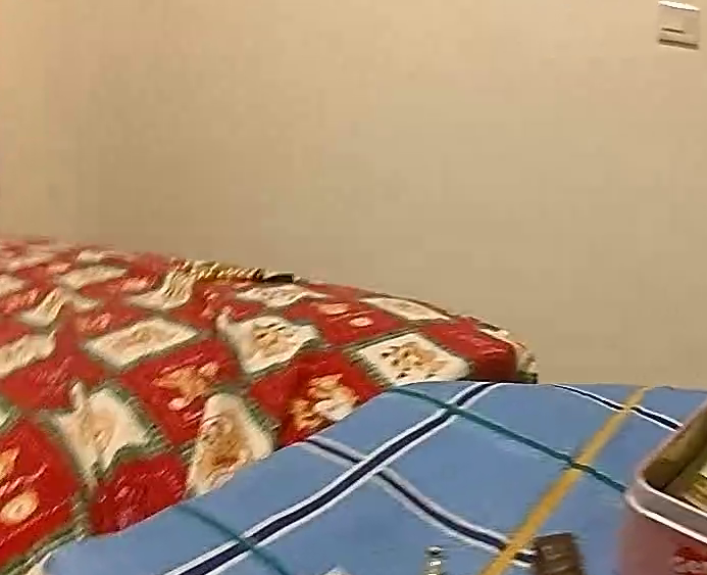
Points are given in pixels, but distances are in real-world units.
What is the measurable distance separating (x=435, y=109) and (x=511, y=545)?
1317 mm

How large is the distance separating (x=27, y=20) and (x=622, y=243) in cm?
203.6

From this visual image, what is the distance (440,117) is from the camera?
4.727ft

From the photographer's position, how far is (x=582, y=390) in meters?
0.37

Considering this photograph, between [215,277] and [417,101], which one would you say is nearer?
[215,277]

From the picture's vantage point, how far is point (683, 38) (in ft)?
3.65

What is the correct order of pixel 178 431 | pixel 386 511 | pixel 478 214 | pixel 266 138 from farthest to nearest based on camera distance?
pixel 266 138 → pixel 478 214 → pixel 178 431 → pixel 386 511

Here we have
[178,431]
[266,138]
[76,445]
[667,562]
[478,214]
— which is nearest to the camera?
[667,562]

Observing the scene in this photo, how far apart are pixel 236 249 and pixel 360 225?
1.467 feet

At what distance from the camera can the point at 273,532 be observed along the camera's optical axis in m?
0.23

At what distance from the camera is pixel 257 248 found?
1822 mm

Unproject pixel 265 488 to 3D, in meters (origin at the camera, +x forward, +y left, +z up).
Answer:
(0.265, 0.040, -0.086)

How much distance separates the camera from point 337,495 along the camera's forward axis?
264 mm

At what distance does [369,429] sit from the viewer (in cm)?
31.7

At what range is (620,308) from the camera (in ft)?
4.29

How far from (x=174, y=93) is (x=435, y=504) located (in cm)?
185.9

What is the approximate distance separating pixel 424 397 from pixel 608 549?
14.1 cm

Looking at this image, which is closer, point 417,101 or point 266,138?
point 417,101

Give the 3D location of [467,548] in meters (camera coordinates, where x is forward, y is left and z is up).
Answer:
(0.243, -0.046, -0.109)

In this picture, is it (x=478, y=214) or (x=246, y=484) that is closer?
(x=246, y=484)

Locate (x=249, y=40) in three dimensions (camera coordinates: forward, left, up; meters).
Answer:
(1.680, 0.315, 0.707)

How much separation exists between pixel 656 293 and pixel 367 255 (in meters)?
0.72

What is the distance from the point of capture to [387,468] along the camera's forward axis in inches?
11.21
